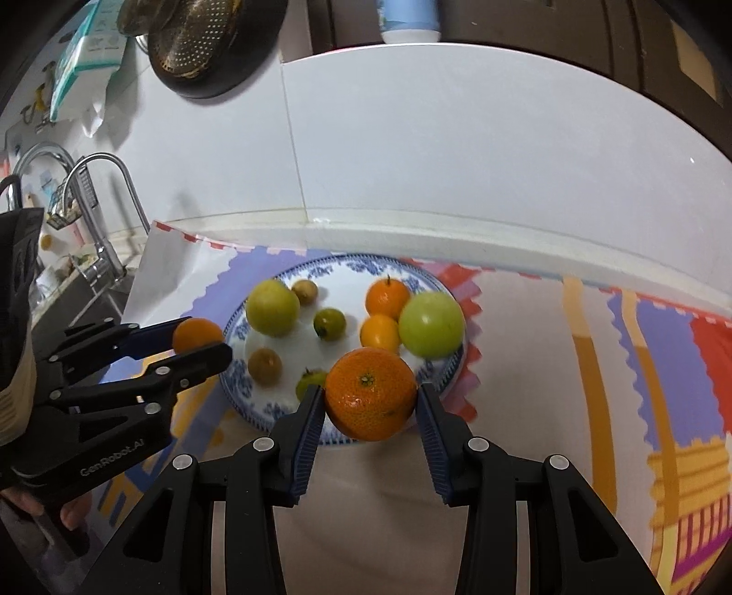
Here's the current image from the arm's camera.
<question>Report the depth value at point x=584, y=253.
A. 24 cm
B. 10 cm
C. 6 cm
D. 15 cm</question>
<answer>A. 24 cm</answer>
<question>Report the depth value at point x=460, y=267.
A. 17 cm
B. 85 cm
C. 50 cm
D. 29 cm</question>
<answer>D. 29 cm</answer>
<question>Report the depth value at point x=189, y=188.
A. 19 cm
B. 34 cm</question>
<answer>B. 34 cm</answer>
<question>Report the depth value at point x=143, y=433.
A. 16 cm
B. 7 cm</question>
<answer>B. 7 cm</answer>
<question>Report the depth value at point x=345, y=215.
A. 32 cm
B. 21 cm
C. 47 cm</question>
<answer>A. 32 cm</answer>
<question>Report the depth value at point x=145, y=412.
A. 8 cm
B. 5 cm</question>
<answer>A. 8 cm</answer>
